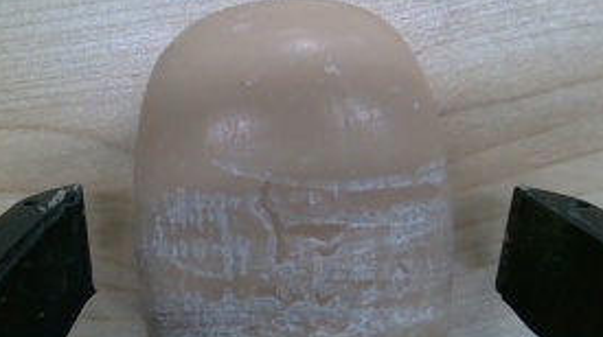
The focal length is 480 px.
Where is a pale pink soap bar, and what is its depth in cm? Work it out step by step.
Location: (294, 222)
Endpoints: (139, 231), (450, 231)
Apparent size = 450 - 139 = 311 px
True size ≈ 5.4 cm
Distance = focal length × true size / apparent size = 480 × 5.4 / 311 = 8.3 cm
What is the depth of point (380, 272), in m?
0.078
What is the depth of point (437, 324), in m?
0.083
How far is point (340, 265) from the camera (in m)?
0.078
